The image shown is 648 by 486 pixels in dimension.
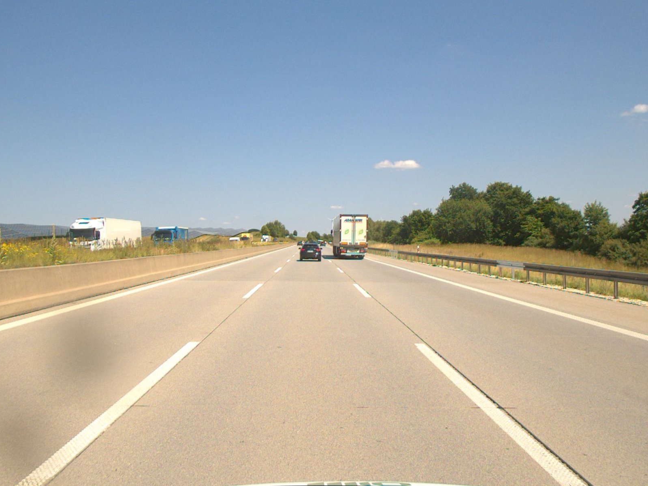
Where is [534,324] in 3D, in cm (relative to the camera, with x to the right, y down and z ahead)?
(409, 151, 1273)

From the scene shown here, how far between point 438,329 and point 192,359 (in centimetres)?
493

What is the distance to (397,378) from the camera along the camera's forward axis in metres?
7.63

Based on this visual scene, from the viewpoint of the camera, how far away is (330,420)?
18.5 feet

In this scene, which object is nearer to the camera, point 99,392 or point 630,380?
point 99,392

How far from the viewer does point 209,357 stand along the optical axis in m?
8.93

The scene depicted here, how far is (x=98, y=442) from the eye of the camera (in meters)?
5.12

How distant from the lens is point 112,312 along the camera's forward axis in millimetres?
14378

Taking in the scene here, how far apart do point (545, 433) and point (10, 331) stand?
9.36 metres

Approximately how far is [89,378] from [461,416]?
418 cm

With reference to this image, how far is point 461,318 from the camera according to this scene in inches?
533

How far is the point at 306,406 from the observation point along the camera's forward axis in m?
6.24

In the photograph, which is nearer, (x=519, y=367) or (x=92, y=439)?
(x=92, y=439)

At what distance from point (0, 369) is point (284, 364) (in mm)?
3463

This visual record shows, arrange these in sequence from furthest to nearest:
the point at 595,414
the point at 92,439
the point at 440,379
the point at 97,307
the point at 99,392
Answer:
the point at 97,307 → the point at 440,379 → the point at 99,392 → the point at 595,414 → the point at 92,439

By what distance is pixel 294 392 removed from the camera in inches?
269

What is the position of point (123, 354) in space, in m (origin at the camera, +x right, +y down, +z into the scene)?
(-2.79, 1.48, 9.11)

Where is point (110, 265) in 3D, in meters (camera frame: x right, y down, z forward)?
(-6.52, 0.66, 19.99)

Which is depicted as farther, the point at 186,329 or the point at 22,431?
the point at 186,329

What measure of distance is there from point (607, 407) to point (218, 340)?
19.6ft

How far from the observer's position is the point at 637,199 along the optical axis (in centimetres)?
7580

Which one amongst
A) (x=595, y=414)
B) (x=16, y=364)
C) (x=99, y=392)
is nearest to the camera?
(x=595, y=414)

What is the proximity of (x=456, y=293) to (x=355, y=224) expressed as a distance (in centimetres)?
3945
